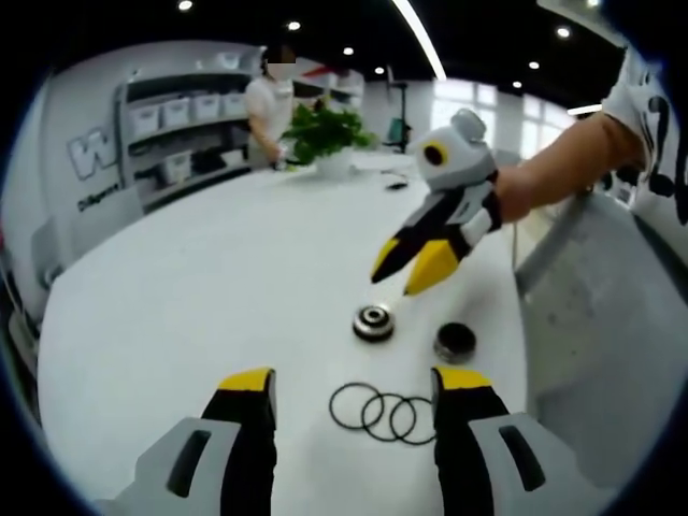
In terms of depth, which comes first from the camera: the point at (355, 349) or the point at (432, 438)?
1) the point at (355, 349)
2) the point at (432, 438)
2

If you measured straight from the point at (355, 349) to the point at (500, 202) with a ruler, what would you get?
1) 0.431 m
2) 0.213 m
2

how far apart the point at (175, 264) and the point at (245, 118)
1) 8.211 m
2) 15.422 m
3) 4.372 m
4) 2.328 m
4

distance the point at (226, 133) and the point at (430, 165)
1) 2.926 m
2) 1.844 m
1

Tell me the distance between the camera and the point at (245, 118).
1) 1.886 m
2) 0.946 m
1

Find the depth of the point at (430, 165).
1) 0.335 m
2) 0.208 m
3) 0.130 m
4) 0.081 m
2

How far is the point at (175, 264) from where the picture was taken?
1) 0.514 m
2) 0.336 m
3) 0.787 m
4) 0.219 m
2

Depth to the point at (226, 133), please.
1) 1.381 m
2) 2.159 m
2

